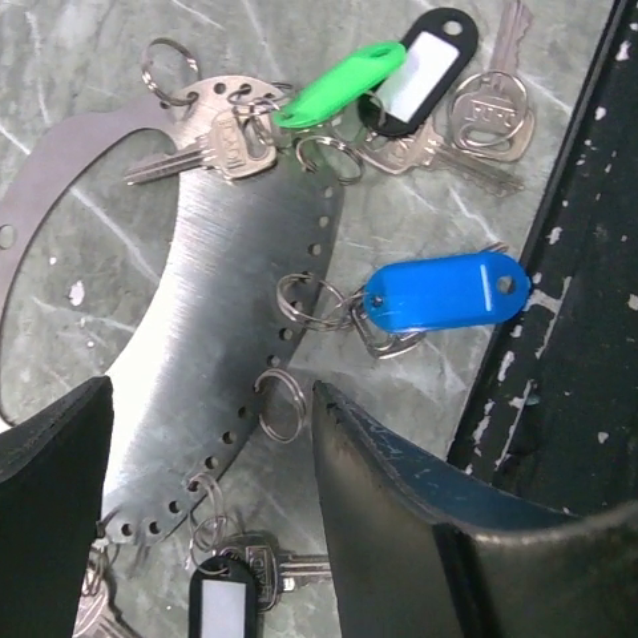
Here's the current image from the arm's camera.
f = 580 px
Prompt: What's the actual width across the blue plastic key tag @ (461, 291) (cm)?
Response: Best guess: 2.1 cm.

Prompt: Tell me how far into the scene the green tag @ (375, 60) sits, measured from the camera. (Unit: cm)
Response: It's 17.8 cm away.

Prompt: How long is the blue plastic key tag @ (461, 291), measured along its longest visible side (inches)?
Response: It comes to about 2.0 in.

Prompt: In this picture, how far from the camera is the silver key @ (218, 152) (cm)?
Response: Looks like 19.5 cm.

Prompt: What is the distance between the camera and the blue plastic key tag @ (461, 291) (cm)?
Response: About 17.4 cm.

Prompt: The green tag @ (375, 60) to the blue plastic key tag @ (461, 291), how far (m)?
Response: Approximately 0.077 m.

